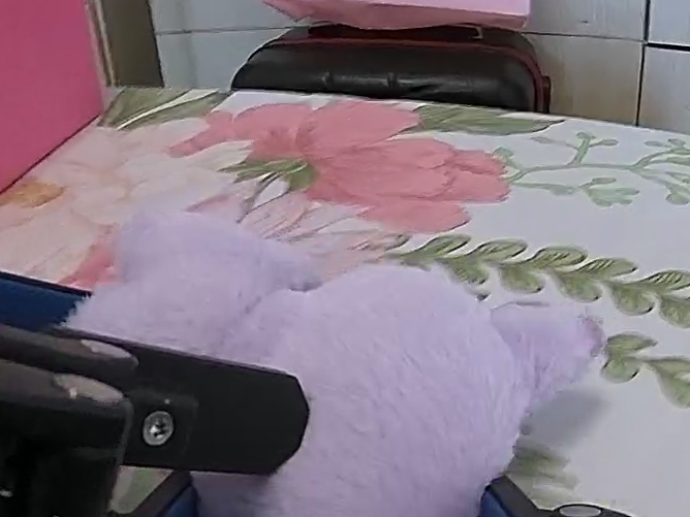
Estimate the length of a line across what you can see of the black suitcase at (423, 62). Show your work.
Physical span ≈ 34.1 cm
Edges: (257, 50), (544, 72)
Span in the image = sqrt((544 - 257)^2 + (72 - 50)^2) = 288 px
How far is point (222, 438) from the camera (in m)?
0.110
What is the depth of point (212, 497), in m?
0.126
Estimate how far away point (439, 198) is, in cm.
31.1
